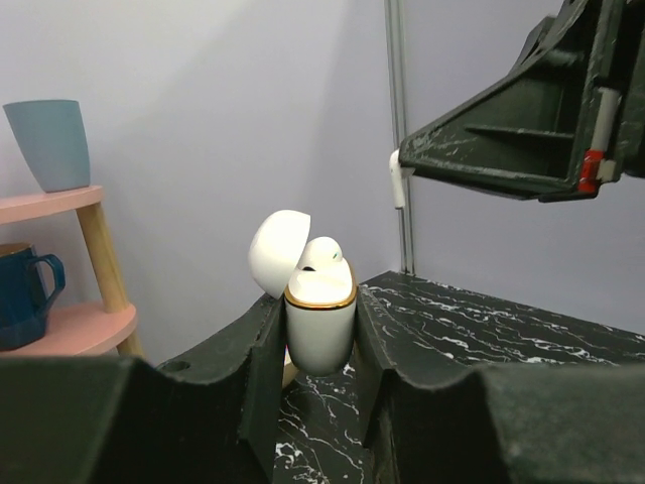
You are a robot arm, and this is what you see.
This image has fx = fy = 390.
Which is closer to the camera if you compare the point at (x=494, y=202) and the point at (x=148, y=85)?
The point at (x=148, y=85).
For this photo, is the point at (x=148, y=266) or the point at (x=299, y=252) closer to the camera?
The point at (x=299, y=252).
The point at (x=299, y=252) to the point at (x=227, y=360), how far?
Approximately 43 mm.
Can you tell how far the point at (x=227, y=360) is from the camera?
Approximately 78 mm.
